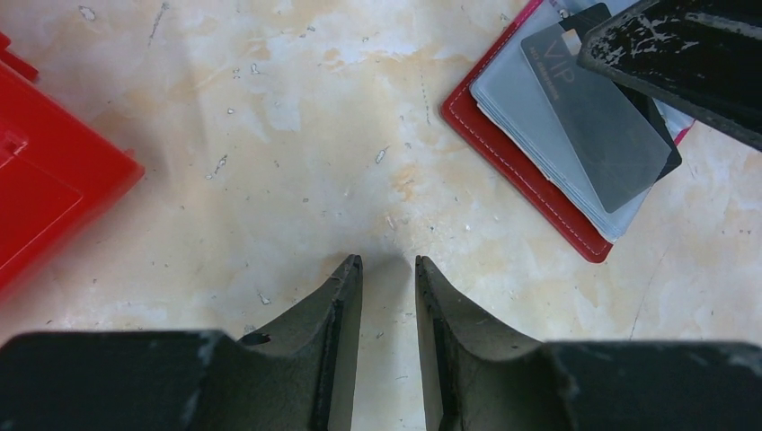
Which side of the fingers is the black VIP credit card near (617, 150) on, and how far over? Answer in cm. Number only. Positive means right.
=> 10.4
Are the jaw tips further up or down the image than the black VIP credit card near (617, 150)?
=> down
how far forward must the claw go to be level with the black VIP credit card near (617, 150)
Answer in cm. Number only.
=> 5.4
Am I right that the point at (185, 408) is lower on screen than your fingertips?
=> yes
